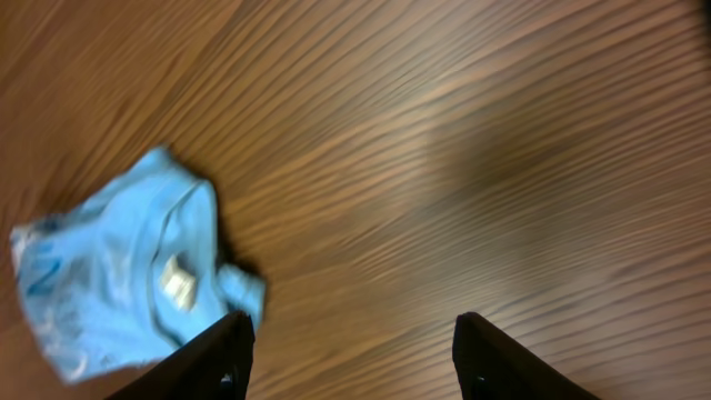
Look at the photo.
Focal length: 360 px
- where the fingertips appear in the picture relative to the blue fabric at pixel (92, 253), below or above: Below.
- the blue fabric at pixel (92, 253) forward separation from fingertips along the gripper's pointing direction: 188mm.
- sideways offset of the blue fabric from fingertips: Left: 226mm.
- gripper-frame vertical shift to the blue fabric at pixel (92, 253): Down: 101mm.
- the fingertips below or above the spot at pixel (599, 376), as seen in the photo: Above.
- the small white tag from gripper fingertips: 240mm.
